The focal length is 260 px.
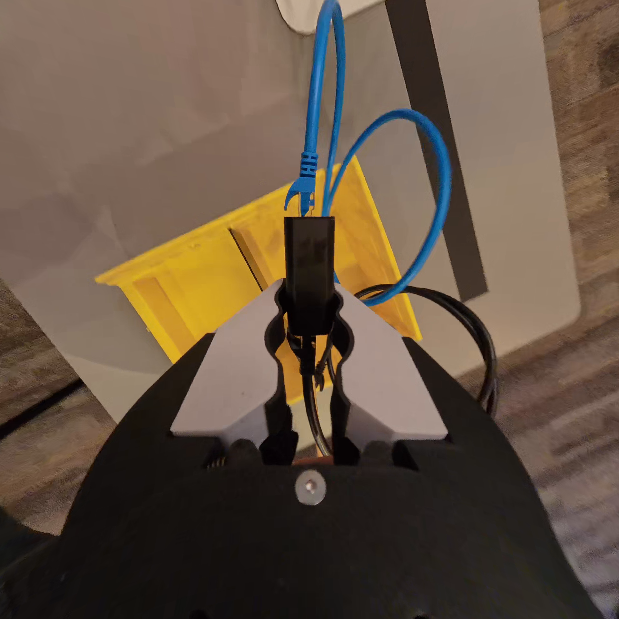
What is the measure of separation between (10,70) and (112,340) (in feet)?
1.045

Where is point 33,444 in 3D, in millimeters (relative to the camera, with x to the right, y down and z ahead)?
(-1191, 583, 1120)

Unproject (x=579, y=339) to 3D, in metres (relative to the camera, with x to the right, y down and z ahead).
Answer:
(1.341, 0.150, 1.288)

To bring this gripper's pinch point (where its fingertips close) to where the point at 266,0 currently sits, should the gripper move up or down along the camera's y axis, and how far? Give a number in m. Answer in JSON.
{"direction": "up", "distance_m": 0.333}

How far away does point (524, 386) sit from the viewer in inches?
51.96

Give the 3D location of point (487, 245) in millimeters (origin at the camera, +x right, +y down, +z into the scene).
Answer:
(270, -97, 393)

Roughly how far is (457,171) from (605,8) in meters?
1.366

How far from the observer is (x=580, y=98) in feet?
3.294

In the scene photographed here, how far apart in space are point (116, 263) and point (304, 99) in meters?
0.319

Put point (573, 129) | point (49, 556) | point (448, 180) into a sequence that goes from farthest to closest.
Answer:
point (573, 129), point (49, 556), point (448, 180)

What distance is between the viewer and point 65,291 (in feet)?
1.126

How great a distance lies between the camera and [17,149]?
30.0cm

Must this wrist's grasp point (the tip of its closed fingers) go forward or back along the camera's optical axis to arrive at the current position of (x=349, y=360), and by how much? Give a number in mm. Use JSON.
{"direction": "back", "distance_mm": 69}

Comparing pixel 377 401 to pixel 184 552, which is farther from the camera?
pixel 377 401

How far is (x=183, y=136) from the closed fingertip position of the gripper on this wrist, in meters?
0.298

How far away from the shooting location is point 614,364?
135.2 cm

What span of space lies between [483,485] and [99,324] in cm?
44.6

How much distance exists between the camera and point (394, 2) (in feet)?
1.003

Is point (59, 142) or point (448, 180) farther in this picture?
point (59, 142)

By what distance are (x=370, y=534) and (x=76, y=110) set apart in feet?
1.509

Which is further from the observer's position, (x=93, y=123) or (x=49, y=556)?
(x=93, y=123)

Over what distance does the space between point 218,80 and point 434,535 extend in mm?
424

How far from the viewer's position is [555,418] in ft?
4.586

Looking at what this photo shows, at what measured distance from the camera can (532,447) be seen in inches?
56.23

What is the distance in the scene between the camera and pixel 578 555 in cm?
170.8

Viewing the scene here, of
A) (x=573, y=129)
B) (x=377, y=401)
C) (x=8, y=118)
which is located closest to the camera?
(x=377, y=401)

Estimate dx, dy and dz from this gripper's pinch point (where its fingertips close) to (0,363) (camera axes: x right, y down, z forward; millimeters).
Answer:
(-1207, 227, 862)
